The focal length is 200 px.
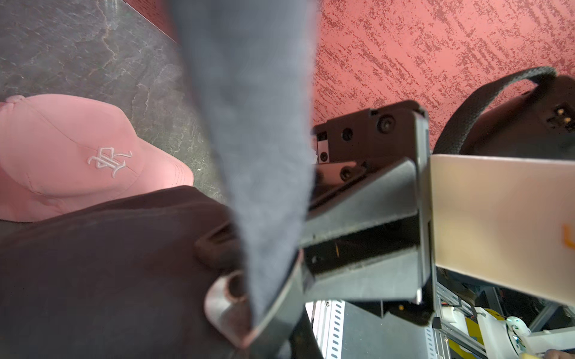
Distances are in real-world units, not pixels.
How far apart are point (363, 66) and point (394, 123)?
1.647 feet

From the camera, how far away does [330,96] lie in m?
0.580

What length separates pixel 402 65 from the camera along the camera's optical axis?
479 millimetres

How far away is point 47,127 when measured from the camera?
25.9 centimetres

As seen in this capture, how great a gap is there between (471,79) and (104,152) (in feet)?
2.401

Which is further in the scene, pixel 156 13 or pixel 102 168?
pixel 156 13

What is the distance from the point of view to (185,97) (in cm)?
47.7

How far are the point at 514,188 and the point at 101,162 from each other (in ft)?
1.332

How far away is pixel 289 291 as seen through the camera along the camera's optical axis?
0.060 meters

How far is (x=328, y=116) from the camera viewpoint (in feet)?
2.057

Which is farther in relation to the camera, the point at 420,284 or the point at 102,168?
the point at 102,168

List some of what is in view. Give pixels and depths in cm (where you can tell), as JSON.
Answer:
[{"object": "strap", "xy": [258, 156]}, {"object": "pink cap", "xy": [77, 156], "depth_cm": 27.9}]

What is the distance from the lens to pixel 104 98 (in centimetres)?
37.6

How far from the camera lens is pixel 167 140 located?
0.411 m

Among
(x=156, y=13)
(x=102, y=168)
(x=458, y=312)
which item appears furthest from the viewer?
(x=458, y=312)

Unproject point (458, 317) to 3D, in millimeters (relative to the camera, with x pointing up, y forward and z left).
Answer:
(-463, 714, -615)

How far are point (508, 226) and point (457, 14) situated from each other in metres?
0.515

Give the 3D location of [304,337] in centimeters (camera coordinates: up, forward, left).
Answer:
(-4.7, 6.3, -0.6)
